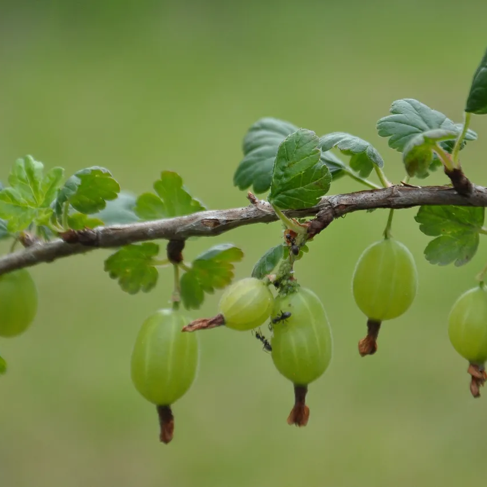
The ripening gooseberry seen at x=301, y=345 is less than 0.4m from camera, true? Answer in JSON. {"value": true}
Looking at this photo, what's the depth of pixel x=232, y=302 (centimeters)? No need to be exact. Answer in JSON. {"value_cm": 18}
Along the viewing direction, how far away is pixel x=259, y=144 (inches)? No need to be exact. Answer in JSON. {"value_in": 9}
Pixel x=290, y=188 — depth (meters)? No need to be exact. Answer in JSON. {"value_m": 0.19}
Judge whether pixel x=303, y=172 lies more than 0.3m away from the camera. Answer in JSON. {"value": false}
